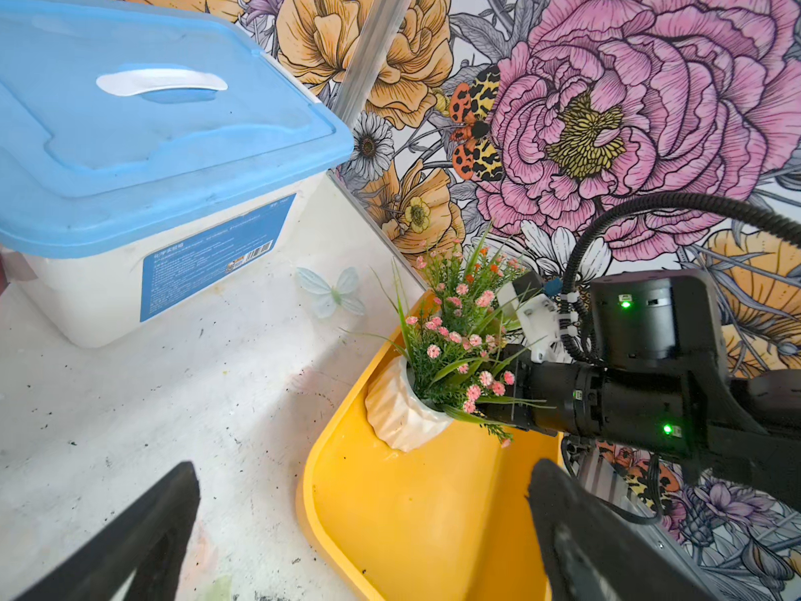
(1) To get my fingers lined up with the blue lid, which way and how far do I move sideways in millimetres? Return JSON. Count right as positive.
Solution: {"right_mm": -174}
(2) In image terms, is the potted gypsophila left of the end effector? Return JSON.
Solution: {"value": false}
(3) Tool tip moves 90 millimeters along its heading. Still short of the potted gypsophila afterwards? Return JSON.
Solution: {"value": true}
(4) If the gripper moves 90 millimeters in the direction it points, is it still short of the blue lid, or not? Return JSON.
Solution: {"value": true}
